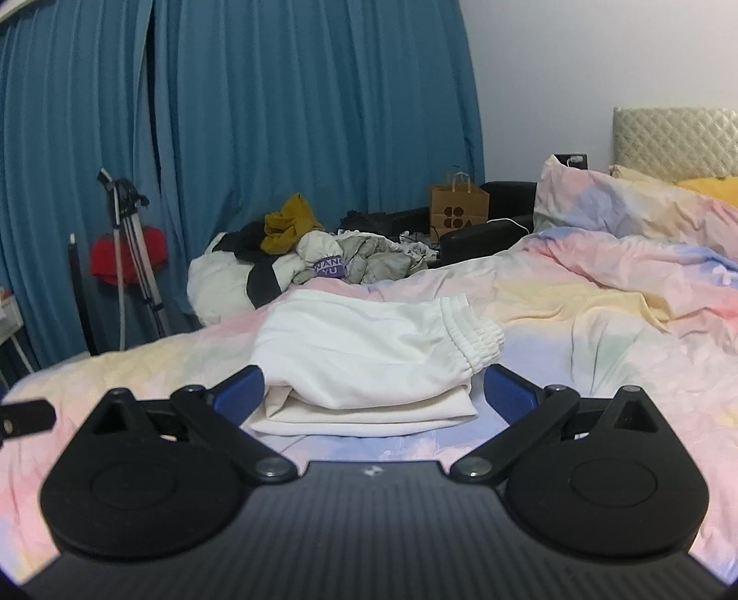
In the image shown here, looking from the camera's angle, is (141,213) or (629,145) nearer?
(629,145)

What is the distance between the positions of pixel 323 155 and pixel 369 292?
118.6 centimetres

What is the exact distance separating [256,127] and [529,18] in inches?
60.79

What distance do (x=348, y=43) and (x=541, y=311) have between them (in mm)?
1678

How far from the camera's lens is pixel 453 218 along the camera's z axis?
5.403 feet

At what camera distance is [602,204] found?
2.558ft

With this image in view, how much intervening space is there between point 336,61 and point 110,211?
1.302 meters

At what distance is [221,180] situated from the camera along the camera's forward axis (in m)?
1.453

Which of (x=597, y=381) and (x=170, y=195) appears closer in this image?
(x=597, y=381)

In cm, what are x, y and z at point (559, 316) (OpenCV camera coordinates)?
(32.1, 4.1, 54.1)

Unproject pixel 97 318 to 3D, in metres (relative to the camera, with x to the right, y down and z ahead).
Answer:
(-1.392, 0.124, 1.302)

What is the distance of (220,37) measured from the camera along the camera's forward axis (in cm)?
121.0

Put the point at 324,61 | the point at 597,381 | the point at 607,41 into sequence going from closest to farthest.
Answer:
the point at 597,381 < the point at 607,41 < the point at 324,61

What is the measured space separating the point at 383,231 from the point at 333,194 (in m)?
0.375

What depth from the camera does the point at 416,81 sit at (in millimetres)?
1655

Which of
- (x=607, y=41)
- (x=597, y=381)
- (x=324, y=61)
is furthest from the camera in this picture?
(x=324, y=61)

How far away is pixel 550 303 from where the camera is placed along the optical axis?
1.921 feet

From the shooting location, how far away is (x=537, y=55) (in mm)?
1331

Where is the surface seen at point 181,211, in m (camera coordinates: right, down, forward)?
(-0.933, -0.394, 1.440)

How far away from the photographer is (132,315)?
133.2 centimetres

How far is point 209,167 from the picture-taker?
141.8 centimetres

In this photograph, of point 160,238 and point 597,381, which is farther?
point 160,238

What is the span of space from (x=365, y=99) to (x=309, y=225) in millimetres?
831
